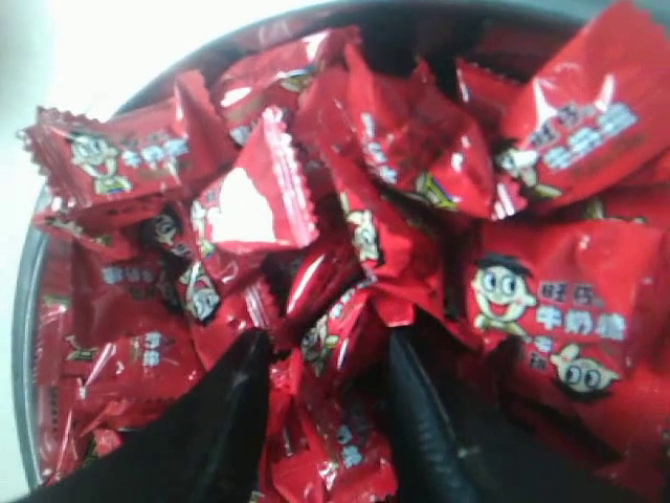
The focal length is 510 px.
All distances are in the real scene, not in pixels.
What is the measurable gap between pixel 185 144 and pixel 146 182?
0.040 ft

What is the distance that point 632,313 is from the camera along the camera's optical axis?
0.08 m

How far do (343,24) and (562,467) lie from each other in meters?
0.08

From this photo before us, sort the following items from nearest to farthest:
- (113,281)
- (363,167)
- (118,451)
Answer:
(118,451) → (363,167) → (113,281)

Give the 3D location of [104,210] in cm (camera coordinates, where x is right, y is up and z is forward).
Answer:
(-5.0, 0.4, 11.4)

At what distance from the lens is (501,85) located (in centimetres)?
8.4

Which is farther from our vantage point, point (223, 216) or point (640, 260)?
point (223, 216)

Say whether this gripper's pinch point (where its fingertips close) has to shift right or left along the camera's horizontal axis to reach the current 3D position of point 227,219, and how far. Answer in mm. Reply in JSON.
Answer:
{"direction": "left", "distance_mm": 21}

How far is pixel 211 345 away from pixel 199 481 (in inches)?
2.35

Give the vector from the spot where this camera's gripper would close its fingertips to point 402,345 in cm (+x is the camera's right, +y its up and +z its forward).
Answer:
(1.5, 0.8, -1.4)

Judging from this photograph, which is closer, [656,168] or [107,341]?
[656,168]

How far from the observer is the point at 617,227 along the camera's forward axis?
82 mm

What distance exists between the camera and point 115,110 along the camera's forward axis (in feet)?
0.38

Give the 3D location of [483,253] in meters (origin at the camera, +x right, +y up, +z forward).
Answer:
(0.026, -0.004, 0.091)

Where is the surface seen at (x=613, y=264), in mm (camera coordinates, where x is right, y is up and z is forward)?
(44, -6, 81)

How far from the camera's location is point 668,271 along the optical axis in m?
0.08

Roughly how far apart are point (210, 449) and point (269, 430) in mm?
43

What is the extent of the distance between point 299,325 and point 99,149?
0.06 metres

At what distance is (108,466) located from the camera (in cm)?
6.6

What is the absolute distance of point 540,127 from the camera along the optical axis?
0.248ft

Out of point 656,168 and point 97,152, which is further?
point 97,152

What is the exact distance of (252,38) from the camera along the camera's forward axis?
0.10m

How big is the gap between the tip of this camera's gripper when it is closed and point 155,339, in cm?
4.6

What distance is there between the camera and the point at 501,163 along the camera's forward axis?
8.0 cm

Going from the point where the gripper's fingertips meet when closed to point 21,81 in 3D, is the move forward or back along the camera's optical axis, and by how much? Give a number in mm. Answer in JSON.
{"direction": "forward", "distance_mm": 63}

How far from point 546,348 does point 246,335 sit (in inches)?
2.34

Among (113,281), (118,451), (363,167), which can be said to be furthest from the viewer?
(113,281)
